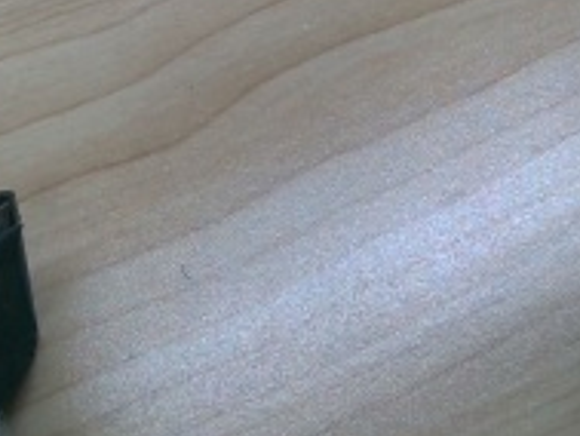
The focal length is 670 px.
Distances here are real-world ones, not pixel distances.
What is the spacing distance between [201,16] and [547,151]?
6.5 centimetres

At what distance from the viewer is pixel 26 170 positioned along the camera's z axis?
0.360ft

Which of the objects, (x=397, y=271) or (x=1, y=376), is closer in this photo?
(x=1, y=376)

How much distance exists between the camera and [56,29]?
0.397 feet

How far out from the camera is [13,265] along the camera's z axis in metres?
0.083

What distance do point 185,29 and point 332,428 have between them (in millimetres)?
74

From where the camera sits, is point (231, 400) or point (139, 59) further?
point (139, 59)

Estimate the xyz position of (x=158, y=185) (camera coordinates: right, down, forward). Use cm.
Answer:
(-2.1, -0.5, 10.9)

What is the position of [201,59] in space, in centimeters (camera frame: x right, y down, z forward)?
(-1.6, -2.8, 11.8)

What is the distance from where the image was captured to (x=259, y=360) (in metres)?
0.097

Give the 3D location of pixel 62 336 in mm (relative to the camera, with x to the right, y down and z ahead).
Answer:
(-34, 17, 99)

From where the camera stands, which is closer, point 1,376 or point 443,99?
point 1,376

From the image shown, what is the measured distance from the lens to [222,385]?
0.315 feet

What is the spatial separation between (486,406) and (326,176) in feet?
0.141

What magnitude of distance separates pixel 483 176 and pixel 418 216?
0.043 feet

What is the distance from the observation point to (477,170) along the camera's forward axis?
109mm

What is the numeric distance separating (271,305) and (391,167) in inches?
1.19

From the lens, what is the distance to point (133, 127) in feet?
0.370

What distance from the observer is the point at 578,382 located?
95 millimetres

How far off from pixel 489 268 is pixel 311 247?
0.091 ft

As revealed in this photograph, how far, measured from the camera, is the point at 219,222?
0.106 metres
